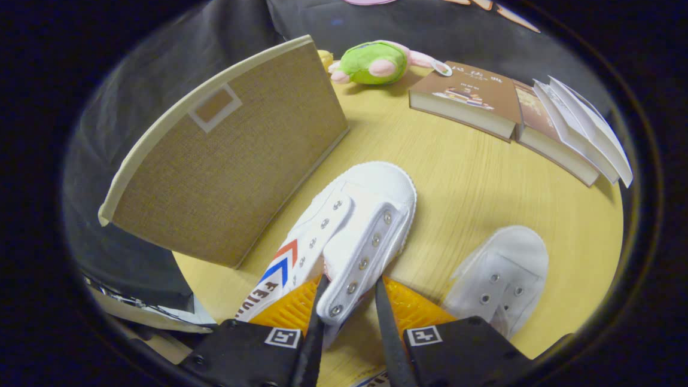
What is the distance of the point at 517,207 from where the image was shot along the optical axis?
0.480 ft

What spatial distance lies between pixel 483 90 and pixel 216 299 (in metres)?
0.559

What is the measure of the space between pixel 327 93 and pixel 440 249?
0.231 metres

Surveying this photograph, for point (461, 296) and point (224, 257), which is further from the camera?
point (224, 257)

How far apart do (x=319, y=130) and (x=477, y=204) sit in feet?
0.668

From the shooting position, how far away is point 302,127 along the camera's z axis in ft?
0.676

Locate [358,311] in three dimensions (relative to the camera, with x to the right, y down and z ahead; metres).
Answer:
(0.011, 0.121, 0.145)

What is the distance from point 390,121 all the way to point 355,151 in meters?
0.080

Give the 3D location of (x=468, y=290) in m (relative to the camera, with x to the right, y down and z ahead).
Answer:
(0.083, 0.074, 0.096)

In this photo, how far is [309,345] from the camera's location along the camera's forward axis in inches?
2.32

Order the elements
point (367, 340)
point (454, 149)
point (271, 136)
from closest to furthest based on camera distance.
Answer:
point (367, 340) < point (271, 136) < point (454, 149)

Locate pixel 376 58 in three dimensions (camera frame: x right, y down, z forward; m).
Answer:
(0.050, -0.268, 0.255)

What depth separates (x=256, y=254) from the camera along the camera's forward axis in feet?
0.706

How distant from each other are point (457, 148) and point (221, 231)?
292mm

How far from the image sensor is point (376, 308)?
0.142 m

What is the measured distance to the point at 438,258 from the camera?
0.153m

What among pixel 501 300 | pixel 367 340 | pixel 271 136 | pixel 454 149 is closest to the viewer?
pixel 501 300

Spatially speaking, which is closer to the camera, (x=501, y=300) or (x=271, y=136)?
(x=501, y=300)

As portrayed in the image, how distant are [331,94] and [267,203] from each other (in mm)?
171

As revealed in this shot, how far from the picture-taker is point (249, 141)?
0.162 metres

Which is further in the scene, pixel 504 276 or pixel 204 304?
pixel 204 304

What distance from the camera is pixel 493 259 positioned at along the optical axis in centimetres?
10.1

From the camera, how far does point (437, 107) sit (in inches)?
9.40
